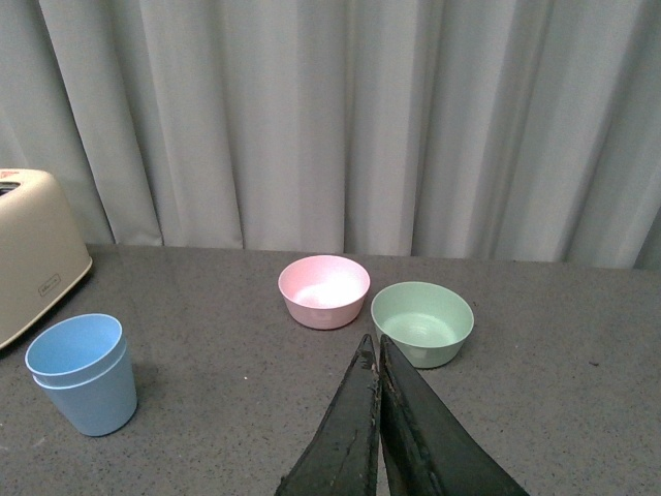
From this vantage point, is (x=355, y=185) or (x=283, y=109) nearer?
(x=283, y=109)

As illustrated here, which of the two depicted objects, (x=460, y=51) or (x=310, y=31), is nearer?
(x=310, y=31)

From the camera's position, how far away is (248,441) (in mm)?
388

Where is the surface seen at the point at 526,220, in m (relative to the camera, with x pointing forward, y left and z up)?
(0.672, -0.320, 0.052)

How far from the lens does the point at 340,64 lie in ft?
1.806

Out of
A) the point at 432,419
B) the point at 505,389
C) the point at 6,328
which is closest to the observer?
the point at 432,419

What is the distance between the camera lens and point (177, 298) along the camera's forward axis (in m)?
0.586

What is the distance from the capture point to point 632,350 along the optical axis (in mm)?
493

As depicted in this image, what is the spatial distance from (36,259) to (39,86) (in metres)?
0.245

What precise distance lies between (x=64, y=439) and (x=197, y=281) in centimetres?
27.3

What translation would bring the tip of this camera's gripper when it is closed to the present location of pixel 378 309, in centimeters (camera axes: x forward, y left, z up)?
(41.4, -5.1, -4.9)

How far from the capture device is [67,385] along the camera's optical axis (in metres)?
0.337

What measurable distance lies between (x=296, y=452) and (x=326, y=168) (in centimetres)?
39.4

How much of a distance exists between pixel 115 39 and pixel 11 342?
419mm

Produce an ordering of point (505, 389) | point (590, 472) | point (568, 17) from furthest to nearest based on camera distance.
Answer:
point (568, 17)
point (505, 389)
point (590, 472)

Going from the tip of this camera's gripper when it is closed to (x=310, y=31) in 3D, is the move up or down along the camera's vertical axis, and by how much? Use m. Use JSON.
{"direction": "up", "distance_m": 0.303}

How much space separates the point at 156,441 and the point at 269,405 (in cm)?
11.0

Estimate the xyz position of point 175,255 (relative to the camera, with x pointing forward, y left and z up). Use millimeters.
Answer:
(690, 263, -5)

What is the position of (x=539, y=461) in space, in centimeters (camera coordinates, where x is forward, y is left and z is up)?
(36.9, -18.9, -19.0)

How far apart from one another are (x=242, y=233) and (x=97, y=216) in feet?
0.801

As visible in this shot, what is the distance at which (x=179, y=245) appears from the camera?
718 millimetres

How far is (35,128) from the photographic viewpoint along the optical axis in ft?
1.953

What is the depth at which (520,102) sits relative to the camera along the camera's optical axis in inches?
23.41

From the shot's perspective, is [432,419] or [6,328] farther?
[6,328]

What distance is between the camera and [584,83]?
550 millimetres

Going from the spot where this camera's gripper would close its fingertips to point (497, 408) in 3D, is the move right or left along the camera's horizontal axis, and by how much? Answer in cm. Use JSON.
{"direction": "right", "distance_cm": 16.3}

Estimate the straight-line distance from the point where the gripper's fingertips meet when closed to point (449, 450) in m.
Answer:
0.039
